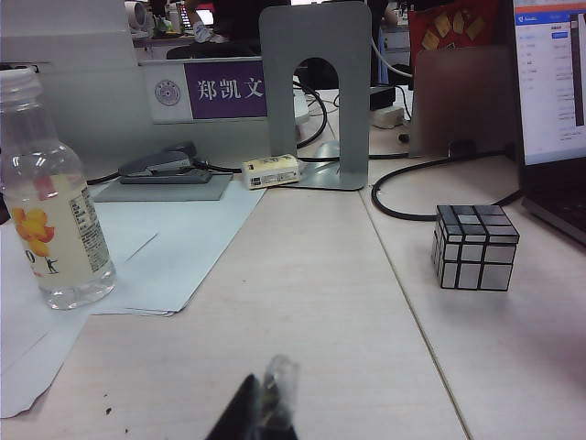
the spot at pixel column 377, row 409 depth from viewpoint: 27.3 cm
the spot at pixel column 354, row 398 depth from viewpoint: 28.1 cm
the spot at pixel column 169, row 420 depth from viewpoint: 27.3 cm
